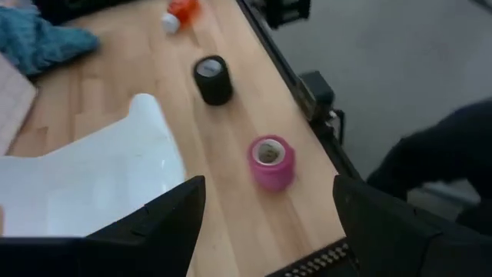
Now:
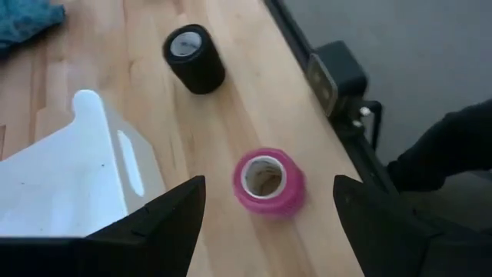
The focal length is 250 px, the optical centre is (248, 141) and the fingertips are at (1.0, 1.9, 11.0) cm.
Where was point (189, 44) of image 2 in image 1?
[210, 68]
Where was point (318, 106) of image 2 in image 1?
[302, 114]
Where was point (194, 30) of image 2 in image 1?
[216, 59]
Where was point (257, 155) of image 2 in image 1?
[265, 139]
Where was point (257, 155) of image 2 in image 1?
[264, 139]
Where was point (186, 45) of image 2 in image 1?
[208, 69]
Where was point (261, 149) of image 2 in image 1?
[268, 135]
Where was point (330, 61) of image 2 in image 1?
[310, 83]
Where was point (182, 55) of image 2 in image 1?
[207, 76]
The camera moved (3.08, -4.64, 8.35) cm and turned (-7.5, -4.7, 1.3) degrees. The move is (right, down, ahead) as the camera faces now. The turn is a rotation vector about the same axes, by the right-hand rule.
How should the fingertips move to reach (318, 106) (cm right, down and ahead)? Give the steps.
Same point in image 1: (302, 114)
Lens distortion: small
Without the rotation = (302, 114) rotated by (7.5, 4.7, -1.3) degrees = (324, 78)
Shift in y = 78 - 106 = -28 px
Pixels from centre = 78 - 141 = -63 px
Depth = (focal length * move down - pixels from centre * move ahead) / shift = (250 * (-4.64) - (-63) * 8.35) / (-28) = (-1160 - (-526.05)) / (-28) = -633.95 / (-28) = 22.6 cm
Right of the camera = (x - centre x) * depth / focal length = (318 - 248) * 22.6 / 250 = 6.3 cm
Down from the camera = (y - centre y) * depth / focal length = (106 - 141) * 22.6 / 250 = -3.2 cm
From the fingertips = (right, down, depth) - fingertips = (6.3, -3.2, 22.6) - (1.0, 1.9, 11.0) = (5.3, -5.1, 11.6) cm
Between the fingers? no
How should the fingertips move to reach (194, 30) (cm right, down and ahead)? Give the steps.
Same point in image 1: (216, 59)
Lens distortion: small
Without the rotation = (216, 59) rotated by (7.5, 4.7, -1.3) degrees = (233, 22)
Shift in x = 233 - 194 = 39 px
Pixels from centre = 233 - 248 = -15 px
Depth = (focal length * move right - pixels from centre * move ahead) / shift = (250 * 3.08 - (-15) * 8.35) / 39 = (770 - (-125.25)) / 39 = 895.25 / 39 = 23.0 cm
Right of the camera = (x - centre x) * depth / focal length = (194 - 248) * 23.0 / 250 = -5.0 cm
Down from the camera = (y - centre y) * depth / focal length = (30 - 141) * 23.0 / 250 = -10.2 cm
From the fingertips = (right, down, depth) - fingertips = (-5.0, -10.2, 23.0) - (1.0, 1.9, 11.0) = (-6.0, -12.1, 12.0) cm
Between the fingers? no
